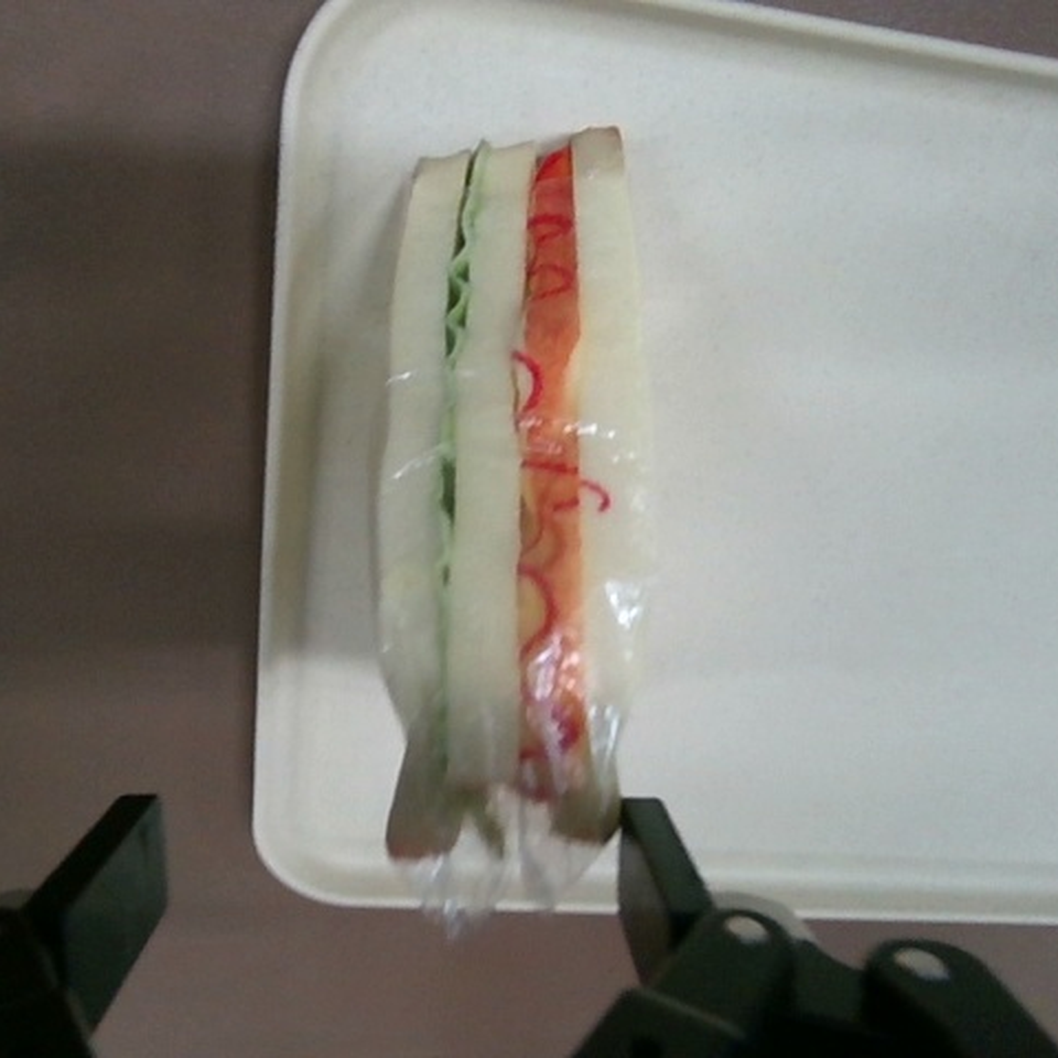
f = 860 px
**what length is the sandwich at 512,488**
Roughly 14.1 cm.

